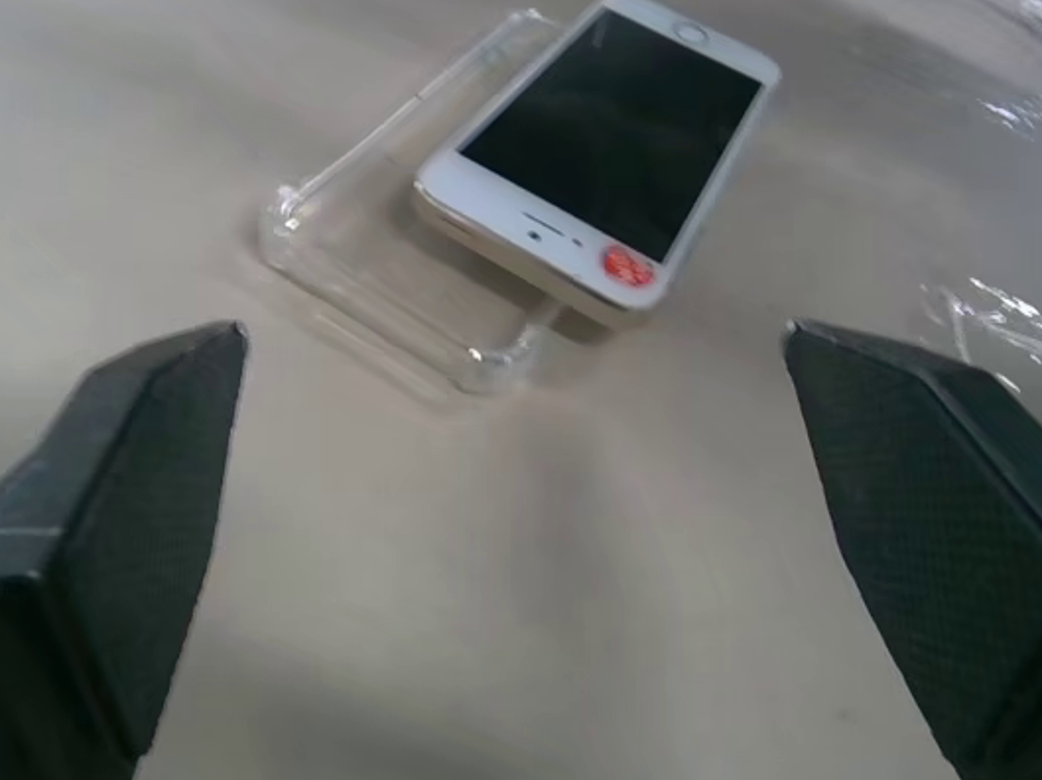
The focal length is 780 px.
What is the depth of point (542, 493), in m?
0.130
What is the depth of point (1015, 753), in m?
0.062
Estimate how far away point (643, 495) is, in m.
0.133
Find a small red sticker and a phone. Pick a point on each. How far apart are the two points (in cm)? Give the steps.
Small red sticker: pixel (625, 266), depth: about 15.7 cm
Phone: pixel (586, 178), depth: about 17.4 cm
Offset across the image: about 2.2 cm
Depth offset = 17.4 - 15.7 = 1.7 cm
Total distance = sqrt(offset across the image^2 + depth offset^2) = sqrt(2.2^2 + 1.7^2) = 2.8 cm
